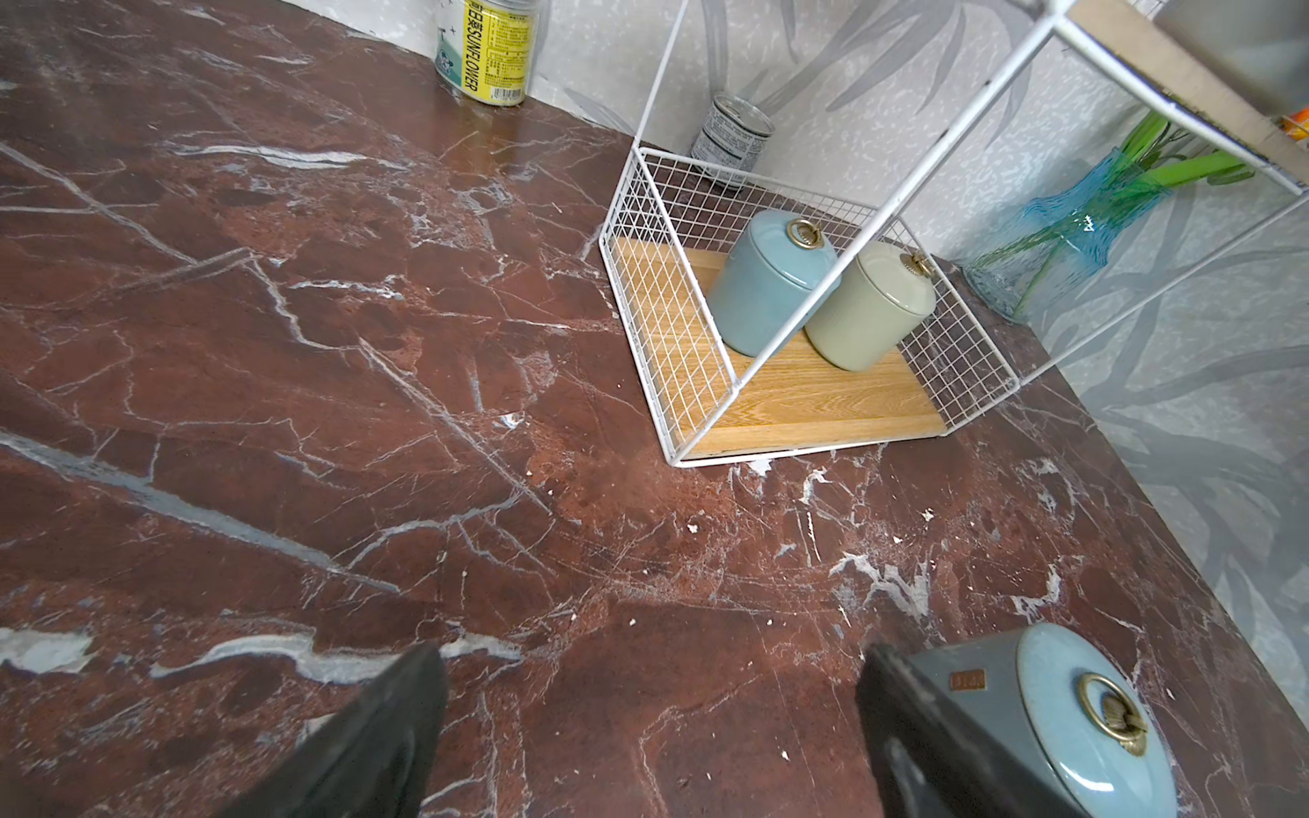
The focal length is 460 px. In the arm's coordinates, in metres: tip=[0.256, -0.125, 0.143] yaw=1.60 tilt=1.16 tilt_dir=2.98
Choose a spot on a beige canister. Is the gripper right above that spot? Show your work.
Beige canister: pixel (883, 299)
Spot straight below the gripper: (526, 724)
Error right in the picture ≈ 0.208 m
Error up in the picture ≈ 0.249 m
Picture right, in the arm's axes = (cos(yaw), sin(yaw)) = (cos(1.60), sin(1.60)) = (-0.029, 1.000)
Picture up, in the arm's axes = (-sin(yaw), cos(yaw)) = (-1.000, -0.029)
Move = error right × picture right + error up × picture up = 0.208 × (-0.029, 1.000) + 0.249 × (-1.000, -0.029) = (-0.255, 0.201) m
New position = tip + move = (0.256, -0.125) + (-0.255, 0.201) = (0.001, 0.076) m
Distance to move = √((-0.255)² + 0.201²) = 0.325 m
Lined up (within 0.02 m)? 0.325 ≥ 0.02, so no
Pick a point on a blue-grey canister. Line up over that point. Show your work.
Blue-grey canister: pixel (779, 262)
Spot straight below the gripper: (526, 724)
Error right in the picture ≈ 0.110 m
Error up in the picture ≈ 0.236 m
Picture right, in the arm's axes = (cos(yaw), sin(yaw)) = (cos(1.60), sin(1.60)) = (-0.029, 1.000)
Picture up, in the arm's axes = (-sin(yaw), cos(yaw)) = (-1.000, -0.029)
Move = error right × picture right + error up × picture up = 0.110 × (-0.029, 1.000) + 0.236 × (-1.000, -0.029) = (-0.239, 0.103) m
New position = tip + move = (0.256, -0.125) + (-0.239, 0.103) = (0.017, -0.022) m
Distance to move = √((-0.239)² + 0.103²) = 0.260 m
Lined up before moving (within 0.02 m)? 0.260 ≥ 0.02, so no
